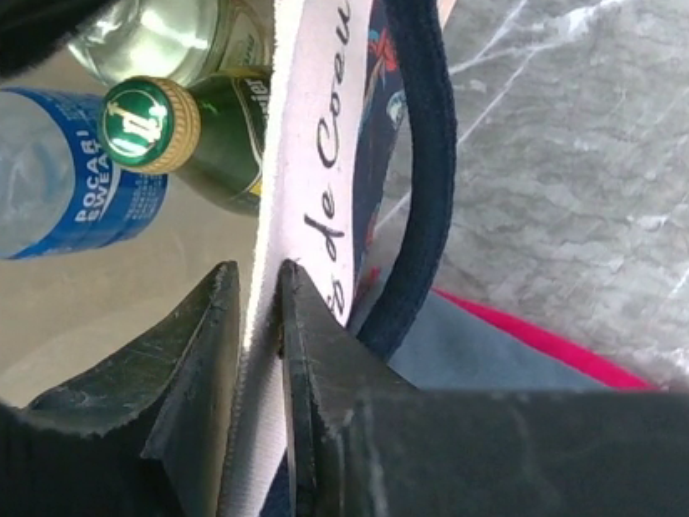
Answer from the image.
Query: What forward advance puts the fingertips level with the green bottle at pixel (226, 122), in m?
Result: 0.084 metres
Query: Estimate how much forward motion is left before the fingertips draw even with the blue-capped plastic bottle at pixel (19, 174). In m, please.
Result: 0.059 metres
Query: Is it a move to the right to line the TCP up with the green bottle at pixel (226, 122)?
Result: nope
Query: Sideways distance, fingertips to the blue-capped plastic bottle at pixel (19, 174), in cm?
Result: 8.0 centimetres left
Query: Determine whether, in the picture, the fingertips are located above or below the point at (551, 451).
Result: above
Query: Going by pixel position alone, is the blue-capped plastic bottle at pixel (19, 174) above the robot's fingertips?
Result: yep
